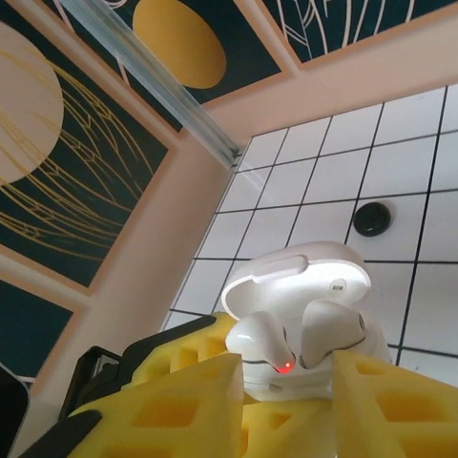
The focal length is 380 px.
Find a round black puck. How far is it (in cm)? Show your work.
Pixel: (371, 219)
Edges: (354, 228), (389, 211)
Size in the image = √((389 − 354)² + (228 − 211)²) = 39 px
Real size ≈ 4.9 cm
Distance from the camera = focal length × real size / size in the image = 380 × 4.9 / 39 = 47.7 cm
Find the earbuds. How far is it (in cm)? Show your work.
Pixel: (331, 325)
Edges: (301, 340), (356, 310)
Size in the image = √((356 − 301)² + (340 − 310)²) = 63 px
Real size ≈ 1.7 cm
Distance from the camera = focal length × real size / size in the image = 380 × 1.7 / 63 = 10.3 cm
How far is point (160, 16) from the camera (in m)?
0.62
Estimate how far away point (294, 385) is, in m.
0.10
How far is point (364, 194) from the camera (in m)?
0.54
